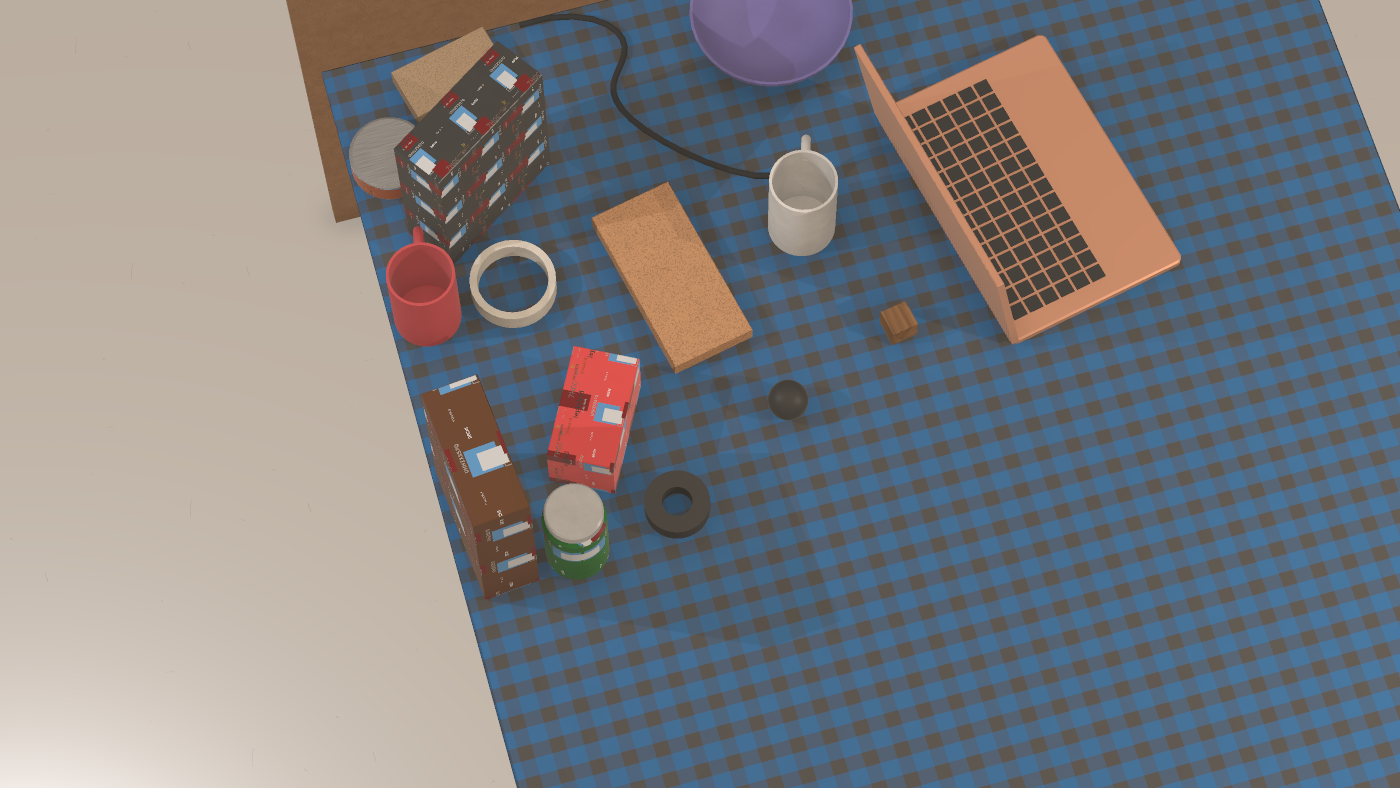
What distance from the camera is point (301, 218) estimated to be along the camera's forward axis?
5153 mm

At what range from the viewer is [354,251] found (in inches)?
202.14

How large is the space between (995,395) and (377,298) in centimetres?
127.1

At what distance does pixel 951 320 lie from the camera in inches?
161.95

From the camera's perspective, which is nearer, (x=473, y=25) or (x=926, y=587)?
(x=926, y=587)

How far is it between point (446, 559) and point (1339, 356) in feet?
4.442

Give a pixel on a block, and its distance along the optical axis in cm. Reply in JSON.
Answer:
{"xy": [898, 322], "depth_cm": 408.1}

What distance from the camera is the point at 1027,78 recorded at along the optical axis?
4.207 m

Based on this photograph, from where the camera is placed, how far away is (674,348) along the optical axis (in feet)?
13.386

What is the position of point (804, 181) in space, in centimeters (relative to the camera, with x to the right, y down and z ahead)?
(11.1, -22.6, 413.0)

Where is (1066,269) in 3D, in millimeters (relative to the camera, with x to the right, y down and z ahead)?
(390, -132, 4121)

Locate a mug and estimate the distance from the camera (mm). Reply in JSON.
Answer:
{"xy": [423, 292], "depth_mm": 4124}

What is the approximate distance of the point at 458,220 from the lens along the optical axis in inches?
159.97

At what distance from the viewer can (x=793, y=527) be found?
13.213 ft

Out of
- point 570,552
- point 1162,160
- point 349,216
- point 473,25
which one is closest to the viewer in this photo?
point 570,552

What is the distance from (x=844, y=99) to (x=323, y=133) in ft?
3.075

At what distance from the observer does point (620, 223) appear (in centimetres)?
413.4

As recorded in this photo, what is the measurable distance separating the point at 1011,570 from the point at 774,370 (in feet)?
1.086
